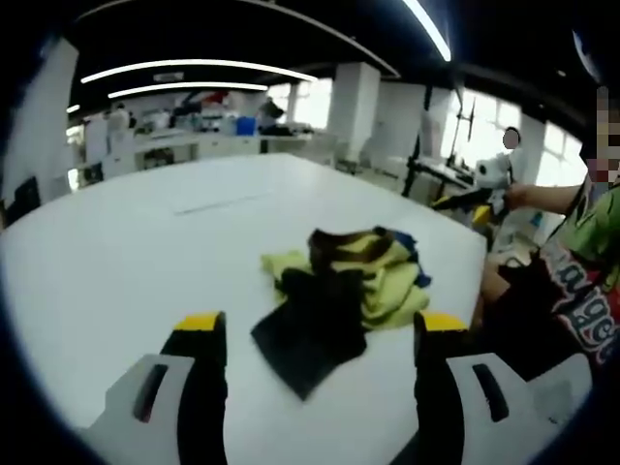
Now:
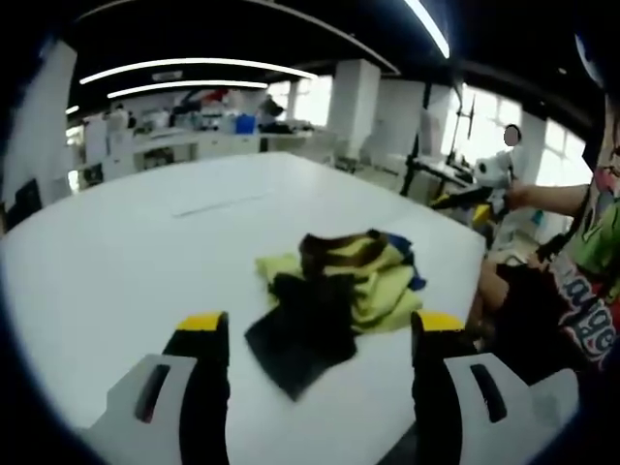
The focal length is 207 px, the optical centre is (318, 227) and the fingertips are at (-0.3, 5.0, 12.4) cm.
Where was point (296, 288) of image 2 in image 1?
[305, 283]
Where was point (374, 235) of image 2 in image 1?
[380, 233]
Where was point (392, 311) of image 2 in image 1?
[400, 307]
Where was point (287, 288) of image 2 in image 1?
[295, 283]
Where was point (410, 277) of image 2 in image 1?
[416, 274]
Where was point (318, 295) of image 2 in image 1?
[327, 290]
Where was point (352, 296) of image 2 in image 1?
[361, 292]
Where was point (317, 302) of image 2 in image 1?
[327, 297]
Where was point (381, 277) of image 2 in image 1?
[388, 273]
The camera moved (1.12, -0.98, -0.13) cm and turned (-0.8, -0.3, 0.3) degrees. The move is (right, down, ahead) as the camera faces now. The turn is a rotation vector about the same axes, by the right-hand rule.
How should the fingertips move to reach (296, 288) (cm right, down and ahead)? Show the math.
Match in image 1: (305, 283)
Lens distortion: small
Without the rotation = (305, 283) rotated by (0.8, 0.3, -0.3) degrees = (306, 280)
Disparity in x = 306 - 296 = 10 px
Pixels from centre = 306 - 318 = -12 px
Depth = (focal length · move right - pixels from centre · move ahead) / disparity = (207 · 1.12 - (-12) · (-0.13)) / 10 = (231.84 - 1.56) / 10 = 230.28 / 10 = 23.0 cm
Right of the camera ≈ -2.5 cm
Down from the camera ≈ 7.0 cm
Offset = (right, down, depth) - fingertips = (-2.5, 7.0, 23.0) - (-0.3, 5.0, 12.4) = (-2.2, 2.0, 10.6) cm
Between the fingers? no
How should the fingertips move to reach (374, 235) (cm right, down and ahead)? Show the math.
Match in image 1: (380, 233)
Lens distortion: small
Without the rotation = (380, 233) rotated by (0.8, 0.3, -0.3) degrees = (381, 230)
Disparity in x = 381 - 374 = 7 px, too small to triangulate
Depth ≈ 30.9 cm
Right of the camera ≈ 8.6 cm
Down from the camera ≈ 1.3 cm
Offset = (right, down, depth) - fingertips = (8.6, 1.3, 30.9) - (-0.3, 5.0, 12.4) = (8.9, -3.7, 18.5) cm
Between the fingers? no
